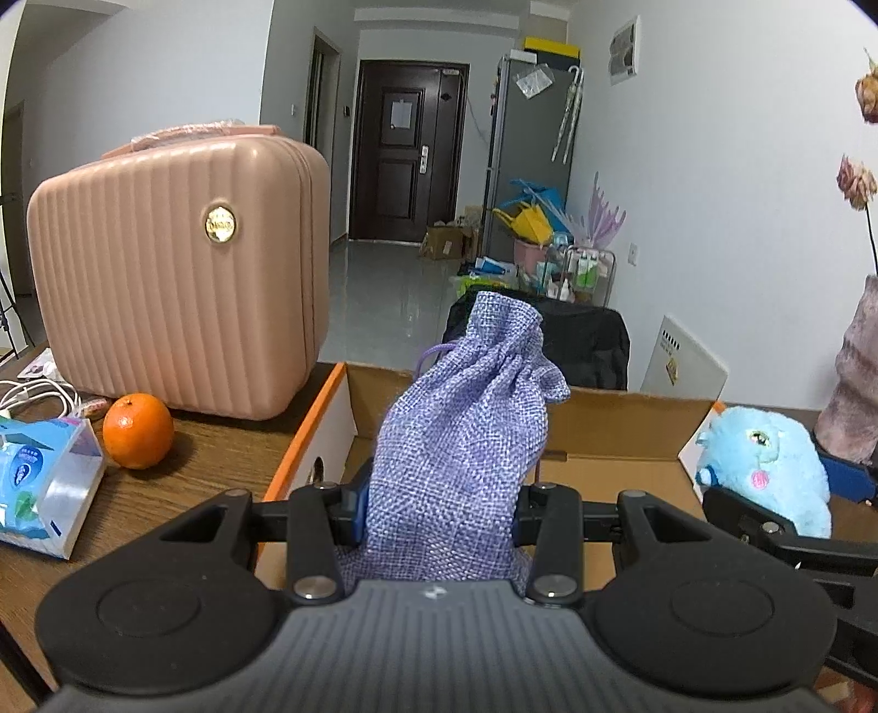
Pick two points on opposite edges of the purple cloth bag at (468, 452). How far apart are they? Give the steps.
Physical span ≈ 4.8 cm
Opposite edges: (379, 432), (534, 467)
Apparent span = √((534 − 379)² + (467 − 432)²) = 159 px
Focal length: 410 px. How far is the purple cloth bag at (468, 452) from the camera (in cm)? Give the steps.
Distance from the camera = focal length × physical span ÷ apparent span = 410 × 4.8 ÷ 159 = 12.4 cm
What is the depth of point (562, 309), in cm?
106.5
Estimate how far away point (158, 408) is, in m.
0.269
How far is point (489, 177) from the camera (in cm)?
258.8
